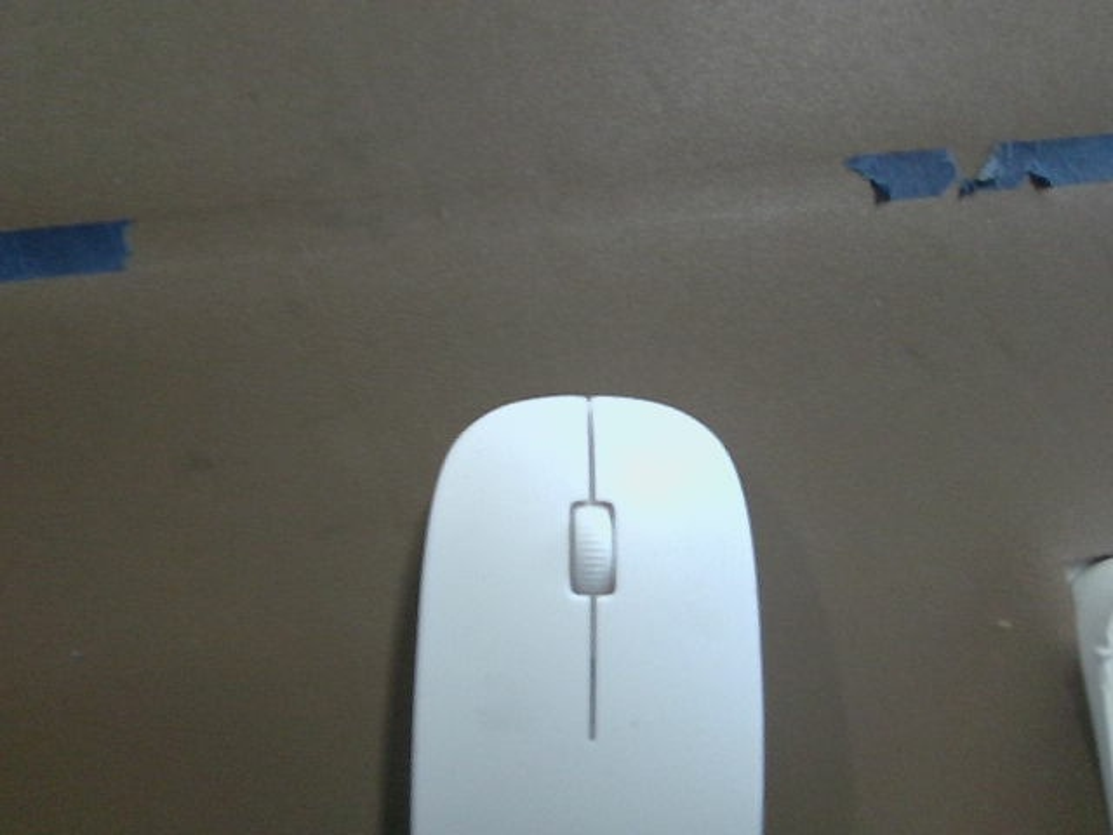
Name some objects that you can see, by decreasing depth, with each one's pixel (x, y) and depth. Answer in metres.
- blue masking tape: [1084, 159], 0.165 m
- blue masking tape: [919, 173], 0.164 m
- blue masking tape: [93, 247], 0.156 m
- white computer mouse: [588, 661], 0.129 m

